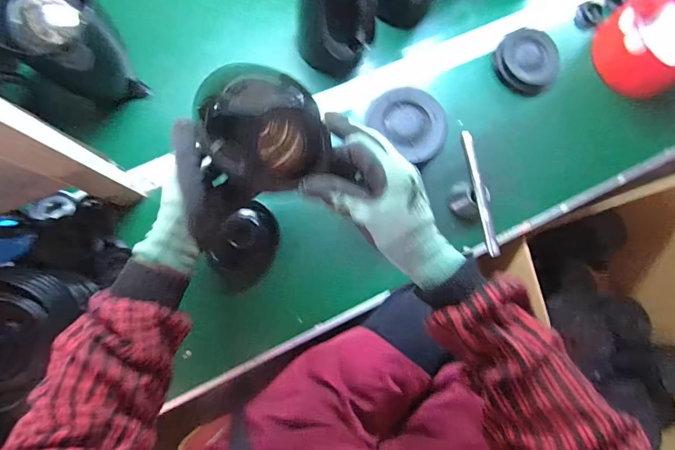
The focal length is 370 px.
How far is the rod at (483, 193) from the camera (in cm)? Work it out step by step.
Endpoints: (464, 130), (496, 256)
True size ≈ 21.3 cm
Size in pixels = √((496 - 464)² + (256 - 130)²) = 130 px
Distance from the camera = focal length × true size / size in pixels = 370 × 21.3 / 130 = 60.6 cm
